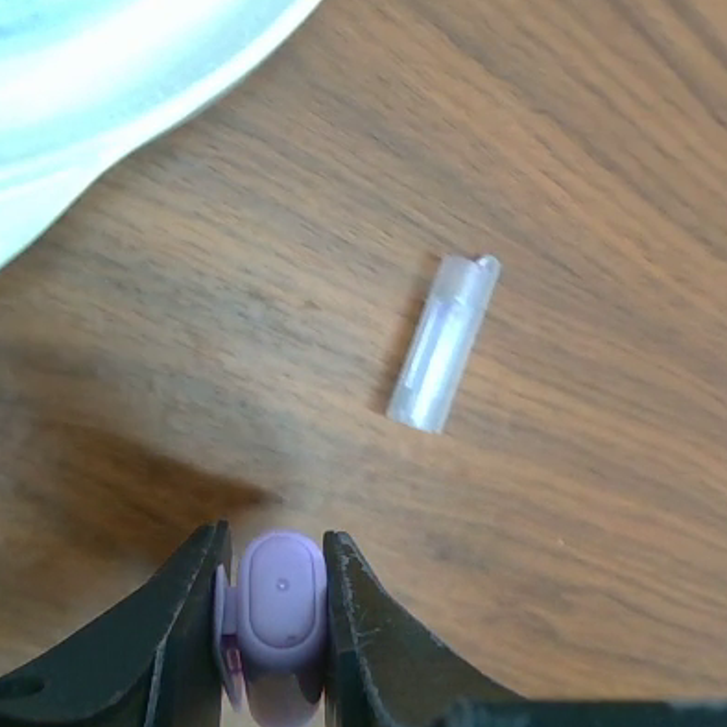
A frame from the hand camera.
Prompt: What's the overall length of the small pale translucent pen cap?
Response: 4.0 cm

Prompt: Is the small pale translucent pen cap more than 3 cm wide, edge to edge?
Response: Nope

